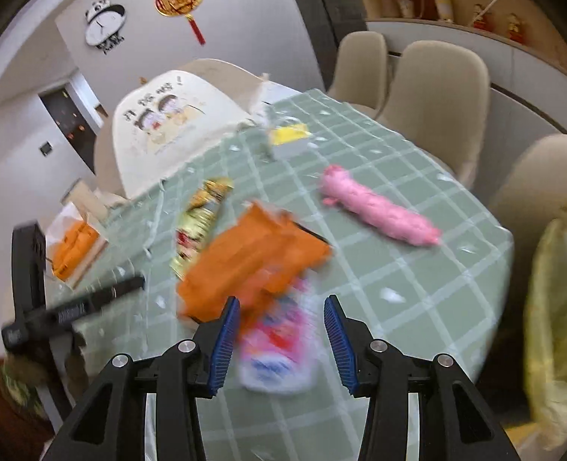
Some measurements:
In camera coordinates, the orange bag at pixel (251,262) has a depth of 18.1 cm.
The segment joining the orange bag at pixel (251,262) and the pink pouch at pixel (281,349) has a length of 7.5 cm.
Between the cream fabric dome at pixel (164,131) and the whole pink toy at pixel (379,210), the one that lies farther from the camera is the cream fabric dome.
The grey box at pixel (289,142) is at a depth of 34.5 cm.
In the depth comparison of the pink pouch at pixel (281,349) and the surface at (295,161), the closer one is the pink pouch at pixel (281,349).
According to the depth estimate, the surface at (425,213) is 22.0 cm from the camera.
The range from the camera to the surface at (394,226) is 20.2 cm.
